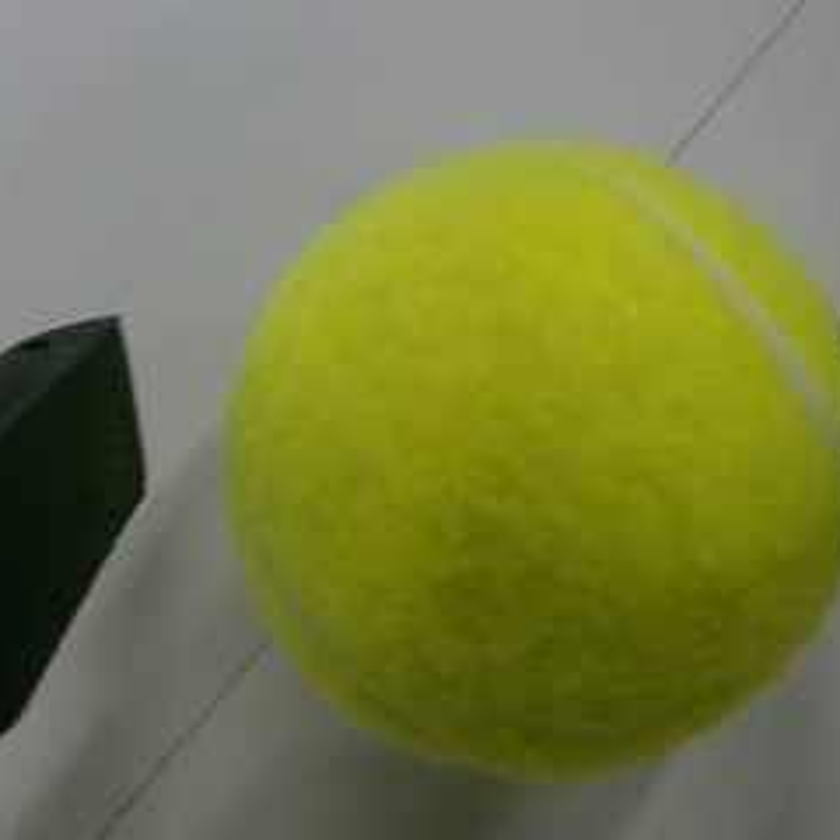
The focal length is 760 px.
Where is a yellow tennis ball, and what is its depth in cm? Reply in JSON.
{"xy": [544, 446], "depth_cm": 5.5}
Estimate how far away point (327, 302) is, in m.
0.064
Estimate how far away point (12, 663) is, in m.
0.069
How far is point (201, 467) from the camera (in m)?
0.113
